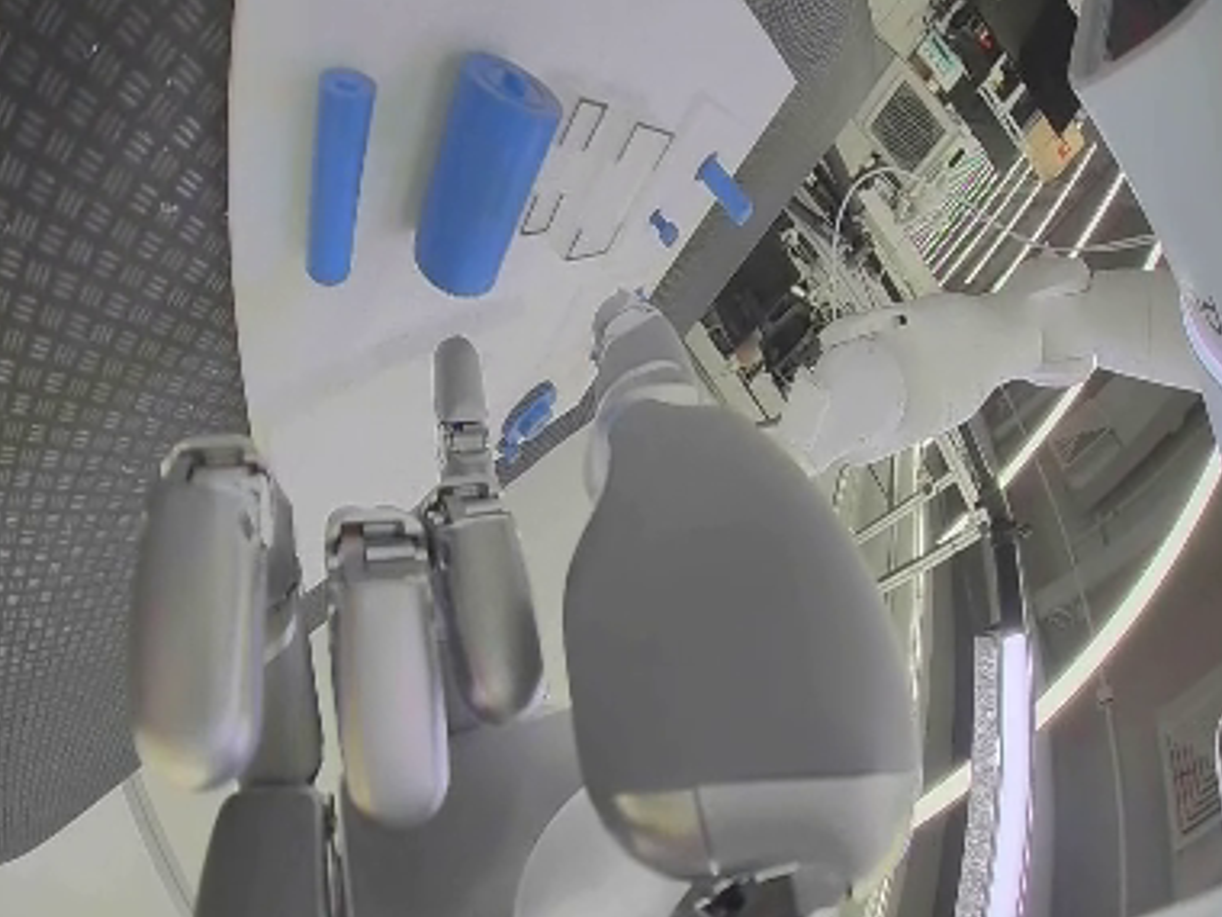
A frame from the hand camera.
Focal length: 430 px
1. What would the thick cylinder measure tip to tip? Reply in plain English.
Looks like 0.060 metres.
